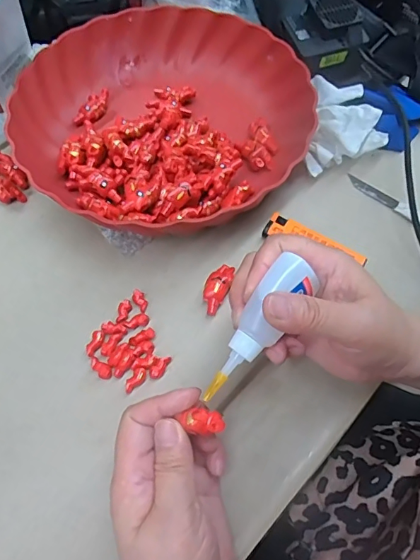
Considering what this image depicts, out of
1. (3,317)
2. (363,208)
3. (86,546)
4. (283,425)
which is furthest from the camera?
(363,208)

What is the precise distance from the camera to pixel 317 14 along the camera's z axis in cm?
41.3

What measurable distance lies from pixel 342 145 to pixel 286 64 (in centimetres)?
9.1

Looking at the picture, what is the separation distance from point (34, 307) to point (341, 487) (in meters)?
0.284

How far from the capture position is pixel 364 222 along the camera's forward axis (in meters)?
0.379

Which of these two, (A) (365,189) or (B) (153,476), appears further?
(A) (365,189)

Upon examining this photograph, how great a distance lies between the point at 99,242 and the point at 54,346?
0.092 metres

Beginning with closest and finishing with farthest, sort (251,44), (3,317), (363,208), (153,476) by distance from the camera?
(153,476) → (3,317) → (363,208) → (251,44)

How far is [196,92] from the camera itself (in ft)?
1.434

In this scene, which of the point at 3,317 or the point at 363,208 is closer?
the point at 3,317

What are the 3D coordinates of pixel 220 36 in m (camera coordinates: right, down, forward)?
(0.010, -0.233, 0.436)

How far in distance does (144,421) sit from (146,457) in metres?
0.019

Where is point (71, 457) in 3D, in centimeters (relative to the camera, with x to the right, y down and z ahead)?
(-8.8, 11.3, 28.8)

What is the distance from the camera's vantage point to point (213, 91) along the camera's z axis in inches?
16.93

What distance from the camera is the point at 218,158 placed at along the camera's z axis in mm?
367

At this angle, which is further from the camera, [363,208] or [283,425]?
[363,208]

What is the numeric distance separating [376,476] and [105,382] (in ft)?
0.661

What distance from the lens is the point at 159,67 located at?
458 millimetres

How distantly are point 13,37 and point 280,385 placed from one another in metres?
0.388

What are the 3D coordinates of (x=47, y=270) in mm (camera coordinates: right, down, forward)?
(-126, -7, 357)

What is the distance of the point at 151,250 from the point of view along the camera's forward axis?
36.4 centimetres

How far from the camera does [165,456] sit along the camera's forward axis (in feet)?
0.782

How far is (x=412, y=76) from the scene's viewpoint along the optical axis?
1.449 ft
